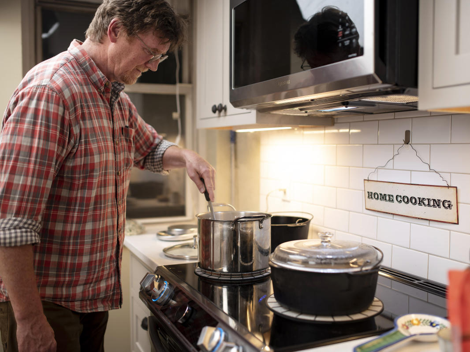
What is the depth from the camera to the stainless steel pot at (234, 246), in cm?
135.3
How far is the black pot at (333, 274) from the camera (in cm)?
101.4
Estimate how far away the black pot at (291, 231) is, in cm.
169.5
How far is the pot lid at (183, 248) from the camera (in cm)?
183.3
